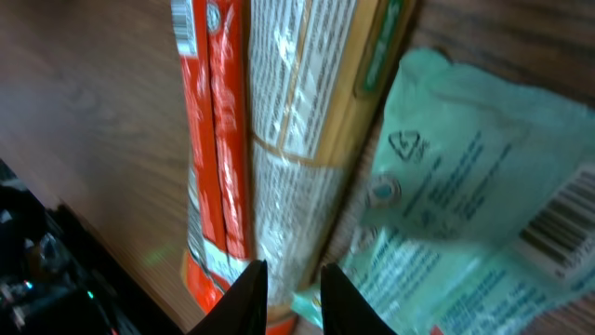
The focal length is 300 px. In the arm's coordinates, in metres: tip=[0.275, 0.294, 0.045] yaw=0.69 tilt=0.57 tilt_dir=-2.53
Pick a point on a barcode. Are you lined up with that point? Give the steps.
Barcode: at (556, 243)
Spot straight below the gripper: (359, 206)
Offset right in the picture ≈ 0.063 m
Offset up in the picture ≈ 0.020 m (as if seen from straight overhead; perspective puts the point's pixel below the landing spot)
Picture right, in the arm's axes = (cos(yaw), sin(yaw)) = (cos(0.69), sin(0.69)) = (0.771, 0.637)
Picture up, in the arm's axes = (-sin(yaw), cos(yaw)) = (-0.637, 0.771)
Move = offset right * picture right + offset up * picture up = 0.063 * (0.771, 0.637) + 0.020 * (-0.637, 0.771) = (0.036, 0.056) m
Goal = tip + move = (0.275, 0.294) + (0.036, 0.056) = (0.311, 0.350) m
Distance to move = sqrt(0.036^2 + 0.056^2) = 0.067 m
Lined up (within 0.02 m)? 0.067 >= 0.02, so no
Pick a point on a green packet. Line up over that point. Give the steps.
Green packet: at (469, 257)
Spot straight below the gripper: (359, 206)
Offset right in the picture ≈ 0.045 m
Offset up in the picture ≈ 0.009 m (as if seen from straight overhead; perspective puts the point's pixel below the landing spot)
Picture right, in the arm's axes = (cos(yaw), sin(yaw)) = (cos(0.69), sin(0.69)) = (0.771, 0.637)
Picture up, in the arm's axes = (-sin(yaw), cos(yaw)) = (-0.637, 0.771)
Move = offset right * picture right + offset up * picture up = 0.045 * (0.771, 0.637) + 0.009 * (-0.637, 0.771) = (0.029, 0.036) m
Goal = tip + move = (0.275, 0.294) + (0.029, 0.036) = (0.304, 0.330) m
Distance to move = sqrt(0.029^2 + 0.036^2) = 0.046 m
Lined up before moving (within 0.02 m)? 0.046 >= 0.02, so no
